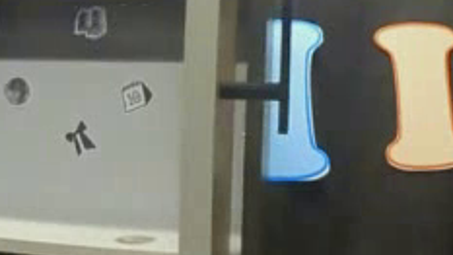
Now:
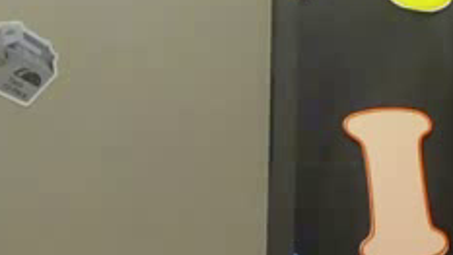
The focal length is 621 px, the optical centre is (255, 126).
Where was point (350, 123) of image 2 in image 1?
[381, 36]
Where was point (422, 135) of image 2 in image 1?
[449, 49]
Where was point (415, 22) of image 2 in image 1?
out of view
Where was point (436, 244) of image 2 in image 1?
out of view
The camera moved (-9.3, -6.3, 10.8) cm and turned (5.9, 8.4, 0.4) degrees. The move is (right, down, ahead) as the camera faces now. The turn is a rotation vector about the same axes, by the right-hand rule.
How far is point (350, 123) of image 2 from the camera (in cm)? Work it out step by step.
Same point in image 1: (381, 36)
Lens distortion: too large to triangulate
Depth by eye: about 101.4 cm
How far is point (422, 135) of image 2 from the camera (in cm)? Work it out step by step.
Same point in image 1: (449, 49)
Lens distortion: too large to triangulate
Depth by eye: about 103.8 cm
